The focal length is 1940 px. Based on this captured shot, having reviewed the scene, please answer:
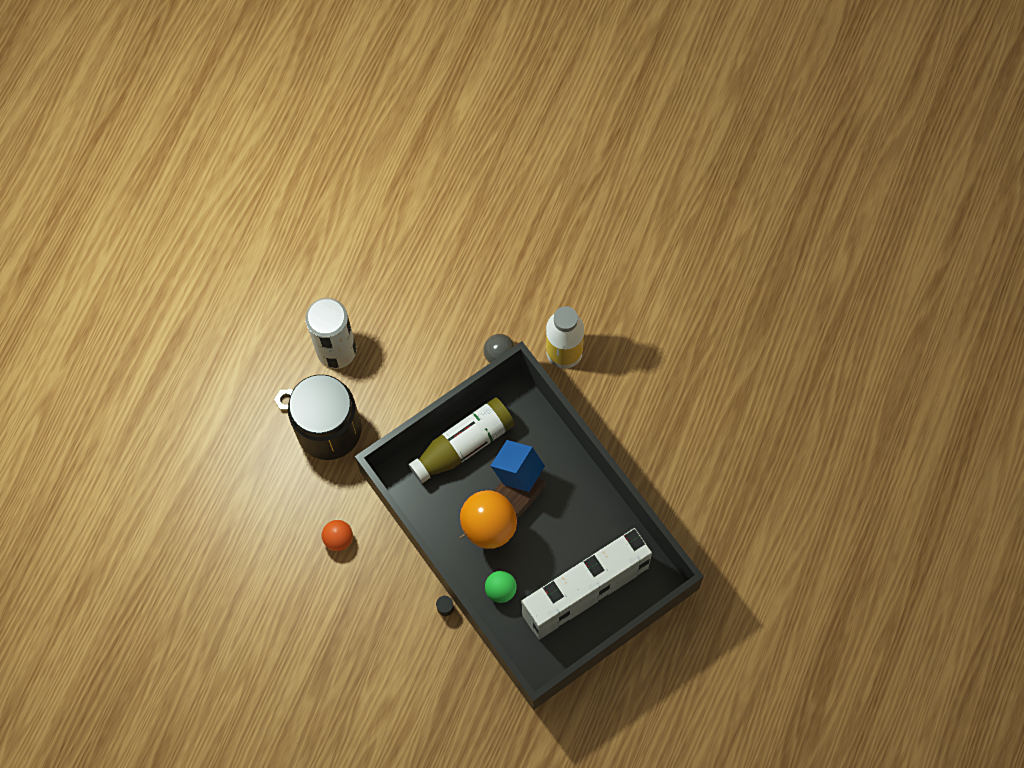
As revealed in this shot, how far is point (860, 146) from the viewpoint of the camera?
264.1cm

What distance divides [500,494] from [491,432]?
10.3 cm

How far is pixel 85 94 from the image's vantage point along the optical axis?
8.799 feet

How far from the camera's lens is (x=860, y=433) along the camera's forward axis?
8.251ft

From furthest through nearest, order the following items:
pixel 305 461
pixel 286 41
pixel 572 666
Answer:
pixel 286 41, pixel 305 461, pixel 572 666

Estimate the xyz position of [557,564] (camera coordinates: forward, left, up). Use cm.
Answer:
(246.4, -5.8, -22.9)

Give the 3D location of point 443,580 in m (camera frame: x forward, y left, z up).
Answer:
(2.408, 0.085, -0.244)

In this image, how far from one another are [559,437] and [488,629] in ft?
0.95

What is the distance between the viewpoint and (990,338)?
255.3 centimetres

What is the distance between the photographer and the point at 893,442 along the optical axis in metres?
2.51

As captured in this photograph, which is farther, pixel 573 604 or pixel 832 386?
pixel 832 386

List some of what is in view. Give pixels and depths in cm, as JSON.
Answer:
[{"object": "can", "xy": [331, 333], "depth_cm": 242.7}, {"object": "block", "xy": [517, 465], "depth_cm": 241.9}]

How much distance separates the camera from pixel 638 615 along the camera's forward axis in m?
2.44

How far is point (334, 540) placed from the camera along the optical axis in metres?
2.44

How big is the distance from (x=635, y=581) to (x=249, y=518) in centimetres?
50.1

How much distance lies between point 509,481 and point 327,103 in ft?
2.01

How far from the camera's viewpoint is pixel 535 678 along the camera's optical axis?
242.0cm
